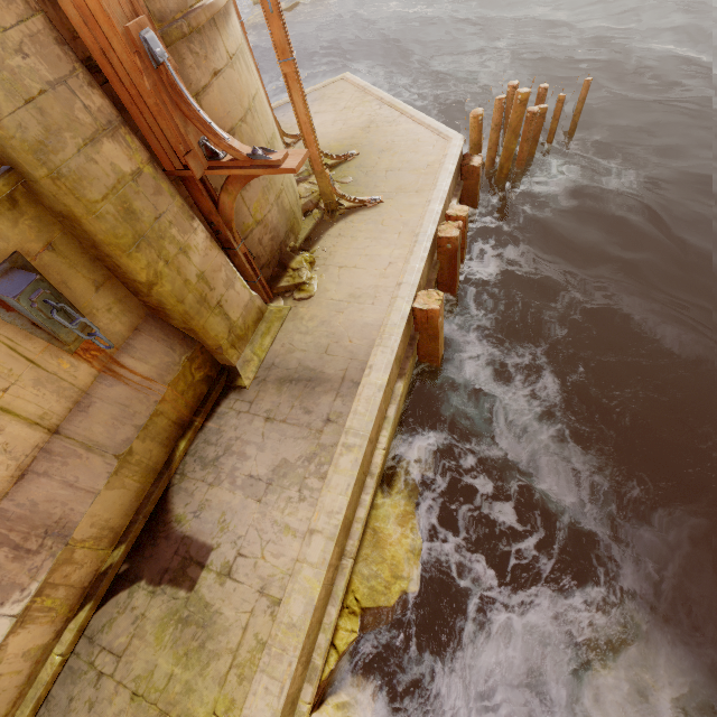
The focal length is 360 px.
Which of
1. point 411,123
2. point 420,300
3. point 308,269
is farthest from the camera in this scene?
point 411,123

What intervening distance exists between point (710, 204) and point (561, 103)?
169 inches

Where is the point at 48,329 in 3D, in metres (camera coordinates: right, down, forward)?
(-2.94, -0.27, 3.40)

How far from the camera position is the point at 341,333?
540 centimetres

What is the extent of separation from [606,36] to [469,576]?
20.4 metres

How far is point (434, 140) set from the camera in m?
7.94

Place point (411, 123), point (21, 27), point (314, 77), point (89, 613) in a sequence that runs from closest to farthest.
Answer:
1. point (21, 27)
2. point (89, 613)
3. point (411, 123)
4. point (314, 77)

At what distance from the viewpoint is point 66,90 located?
3.08 meters

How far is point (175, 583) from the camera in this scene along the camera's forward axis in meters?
3.90

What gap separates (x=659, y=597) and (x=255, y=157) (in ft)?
23.8

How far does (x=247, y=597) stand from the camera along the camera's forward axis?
3.69m

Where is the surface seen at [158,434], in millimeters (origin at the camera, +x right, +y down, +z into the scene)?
(-2480, 938, 4445)

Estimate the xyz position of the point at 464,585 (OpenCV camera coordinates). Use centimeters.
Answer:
(159, 340, 538)

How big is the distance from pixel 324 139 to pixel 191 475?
8.38 metres

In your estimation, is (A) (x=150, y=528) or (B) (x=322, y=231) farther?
(B) (x=322, y=231)

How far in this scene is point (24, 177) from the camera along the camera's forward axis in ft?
10.0

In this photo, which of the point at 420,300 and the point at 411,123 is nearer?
the point at 420,300

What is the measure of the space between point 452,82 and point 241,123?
1396 cm

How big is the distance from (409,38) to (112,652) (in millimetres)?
25351

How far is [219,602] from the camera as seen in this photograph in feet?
12.2

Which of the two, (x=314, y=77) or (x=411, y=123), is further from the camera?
(x=314, y=77)

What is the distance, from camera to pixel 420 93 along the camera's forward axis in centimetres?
1490

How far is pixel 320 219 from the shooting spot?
281 inches
